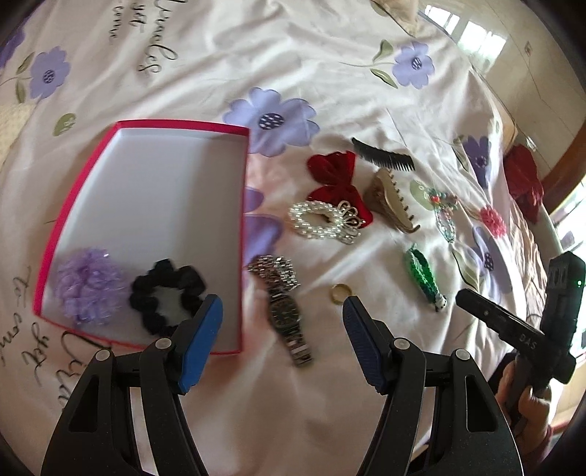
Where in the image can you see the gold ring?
[340, 291]

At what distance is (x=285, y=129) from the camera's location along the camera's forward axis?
0.338 metres

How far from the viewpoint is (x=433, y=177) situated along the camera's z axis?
1.187ft

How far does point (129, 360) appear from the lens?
0.064 m

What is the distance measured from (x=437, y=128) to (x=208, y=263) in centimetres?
70.8

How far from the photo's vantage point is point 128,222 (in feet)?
0.666

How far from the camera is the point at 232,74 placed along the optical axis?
32.8 centimetres

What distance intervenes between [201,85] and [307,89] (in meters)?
0.205

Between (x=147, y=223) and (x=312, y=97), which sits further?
(x=312, y=97)

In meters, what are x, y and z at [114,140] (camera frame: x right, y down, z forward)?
(-0.246, -0.147, 0.238)

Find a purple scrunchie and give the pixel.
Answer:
(86, 286)

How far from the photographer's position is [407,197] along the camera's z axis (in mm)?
321

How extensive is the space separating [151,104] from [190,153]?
138 millimetres

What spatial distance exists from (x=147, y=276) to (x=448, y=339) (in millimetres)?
327

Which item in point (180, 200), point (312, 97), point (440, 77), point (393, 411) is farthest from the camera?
point (440, 77)

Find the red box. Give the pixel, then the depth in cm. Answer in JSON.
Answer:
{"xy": [238, 234], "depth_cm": 22.7}

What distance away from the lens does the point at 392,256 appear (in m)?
0.258

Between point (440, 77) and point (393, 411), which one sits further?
point (440, 77)

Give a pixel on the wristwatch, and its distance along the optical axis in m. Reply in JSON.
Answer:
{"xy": [284, 311], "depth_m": 0.209}

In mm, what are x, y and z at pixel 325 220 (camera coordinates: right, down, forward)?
(50, -25, 264)

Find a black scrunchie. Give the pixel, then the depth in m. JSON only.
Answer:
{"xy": [167, 293], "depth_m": 0.174}

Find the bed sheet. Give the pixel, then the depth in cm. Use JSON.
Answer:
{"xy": [330, 92], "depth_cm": 39.5}

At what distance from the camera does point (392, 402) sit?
0.154ft
